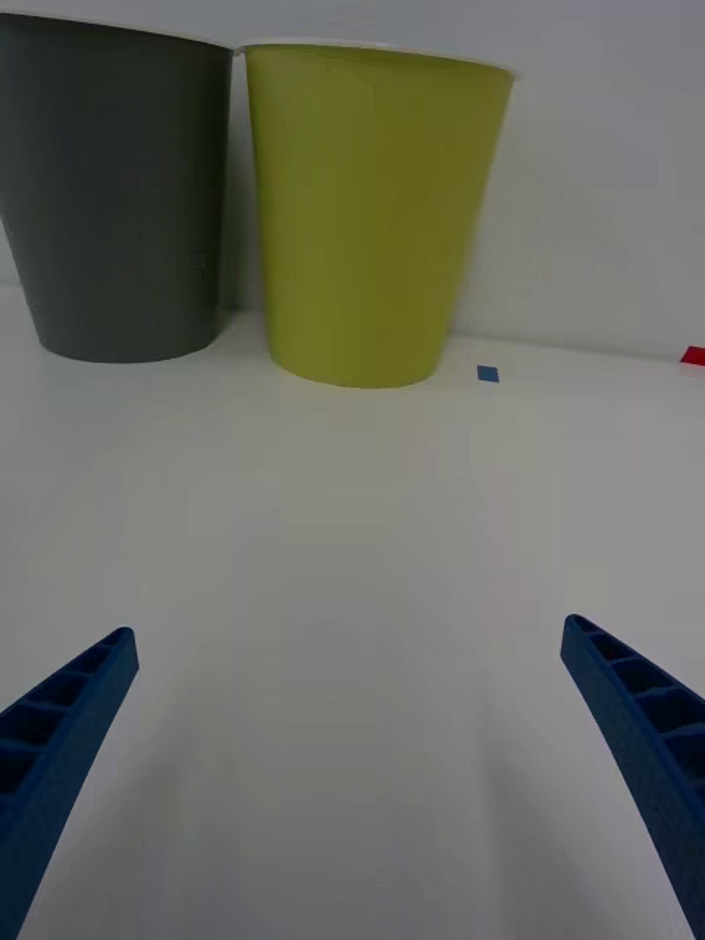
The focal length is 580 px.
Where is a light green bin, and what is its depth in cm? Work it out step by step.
Location: (369, 222)
Opposite edges: (340, 386), (381, 50)
Size in the image = √((381 - 340)² + (386 - 50)²) = 338 px
Actual size ≈ 22.8 cm
Depth = focal length × actual size / size in the image = 580 × 22.8 / 338 = 39.1 cm
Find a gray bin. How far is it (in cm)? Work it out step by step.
Location: (119, 193)
Opposite edges: (102, 362), (117, 28)
Size in the image = √((117 - 102)² + (362 - 28)²) = 334 px
Actual size ≈ 22.9 cm
Depth = focal length × actual size / size in the image = 580 × 22.9 / 334 = 39.8 cm
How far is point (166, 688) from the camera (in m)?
0.218
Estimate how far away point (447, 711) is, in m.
0.220
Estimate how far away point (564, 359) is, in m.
0.592
